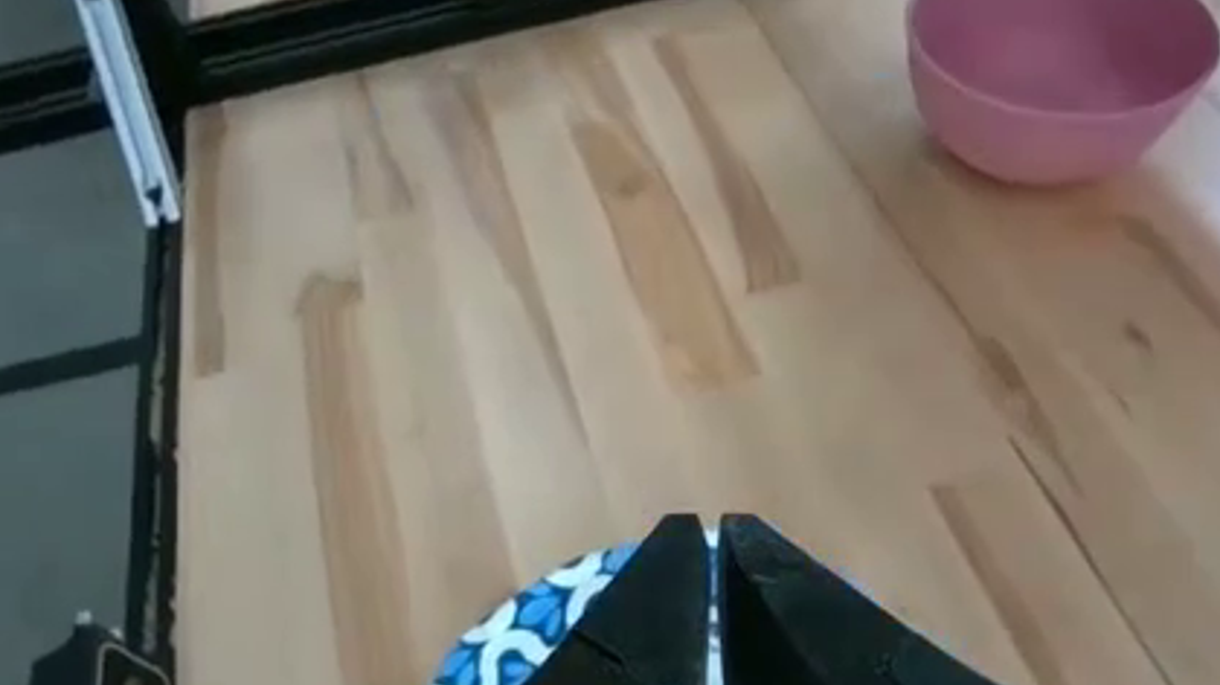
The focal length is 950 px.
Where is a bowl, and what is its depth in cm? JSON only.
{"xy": [1064, 47], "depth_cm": 52.5}
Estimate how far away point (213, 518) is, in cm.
42.2
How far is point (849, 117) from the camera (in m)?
0.549
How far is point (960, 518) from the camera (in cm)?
39.2
